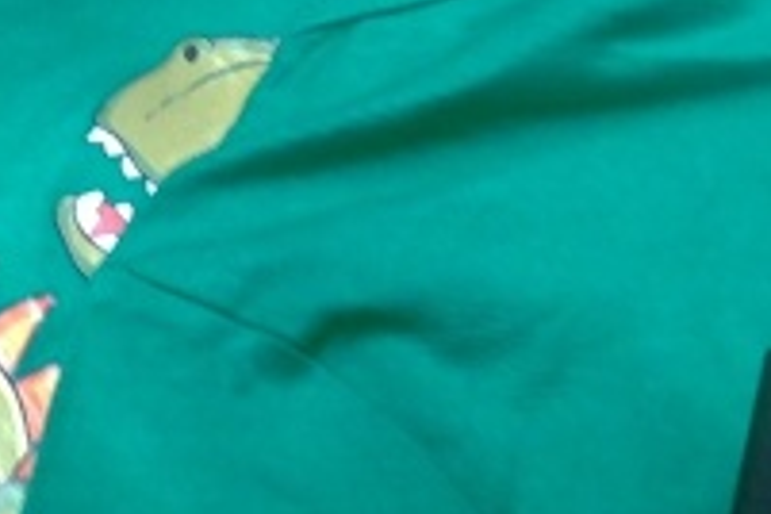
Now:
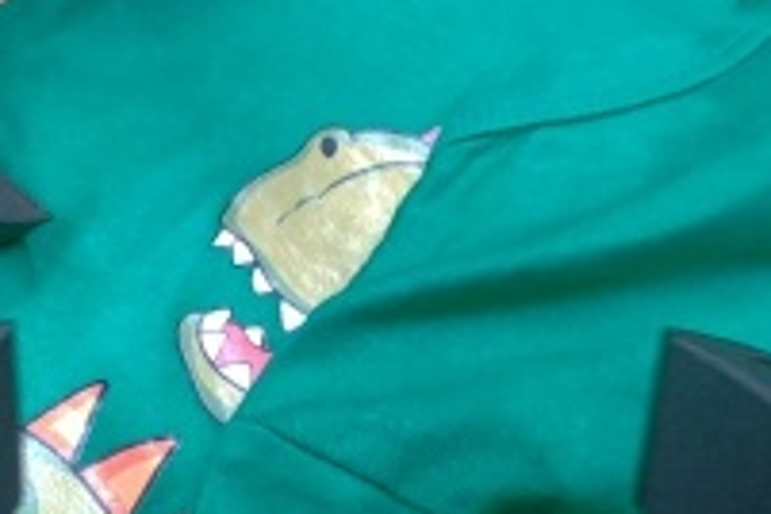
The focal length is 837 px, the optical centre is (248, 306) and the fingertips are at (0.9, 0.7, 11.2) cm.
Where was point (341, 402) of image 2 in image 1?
[191, 247]
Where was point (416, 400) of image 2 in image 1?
[255, 241]
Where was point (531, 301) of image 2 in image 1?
[357, 158]
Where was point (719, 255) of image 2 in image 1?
[518, 110]
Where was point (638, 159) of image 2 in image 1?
[451, 37]
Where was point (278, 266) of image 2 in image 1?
[145, 155]
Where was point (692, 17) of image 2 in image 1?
out of view
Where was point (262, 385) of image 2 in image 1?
[126, 239]
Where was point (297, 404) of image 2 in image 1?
[154, 251]
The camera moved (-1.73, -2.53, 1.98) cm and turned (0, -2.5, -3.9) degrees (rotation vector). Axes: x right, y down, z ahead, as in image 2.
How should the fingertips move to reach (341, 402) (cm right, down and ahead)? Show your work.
In image 1: (191, 247)
Lens distortion: small
Without the rotation = (191, 247) rotated by (0, 2.5, 3.9) degrees = (232, 245)
Shift in y = 245 - 402 = -157 px
Pixels from centre = 245 - 306 = -61 px
Depth = (focal length * move down - pixels from centre * move ahead) / shift = (837 * (-2.53) - (-61) * 1.98) / (-157) = (-2117.61 - (-120.78)) / (-157) = -1996.83 / (-157) = 12.7 cm
Right of the camera = (x - centre x) * depth / focal length = (341 - 248) * 12.7 / 837 = 1.4 cm
Down from the camera = (y - centre y) * depth / focal length = (402 - 306) * 12.7 / 837 = 1.5 cm
From the fingertips = (right, down, depth) - fingertips = (1.4, 1.5, 12.7) - (0.9, 0.7, 11.2) = (0.5, 0.8, 1.5) cm
Is that point where the fingertips would close? maybe
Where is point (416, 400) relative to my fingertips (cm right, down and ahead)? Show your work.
In image 1: (255, 241)
Lens distortion: small
Without the rotation = (255, 241) rotated by (0, 2.5, 3.9) degrees = (296, 243)
Shift in y = 243 - 400 = -157 px
Pixels from centre = 243 - 306 = -63 px
Depth = (focal length * move down - pixels from centre * move ahead) / shift = (837 * (-2.53) - (-63) * 1.98) / (-157) = (-2117.61 - (-124.74)) / (-157) = -1992.87 / (-157) = 12.7 cm
Right of the camera = (x - centre x) * depth / focal length = (416 - 248) * 12.7 / 837 = 2.5 cm
Down from the camera = (y - centre y) * depth / focal length = (400 - 306) * 12.7 / 837 = 1.4 cm
From the fingertips = (right, down, depth) - fingertips = (2.5, 1.4, 12.7) - (0.9, 0.7, 11.2) = (1.6, 0.7, 1.5) cm
Is that point where the fingertips would close? maybe
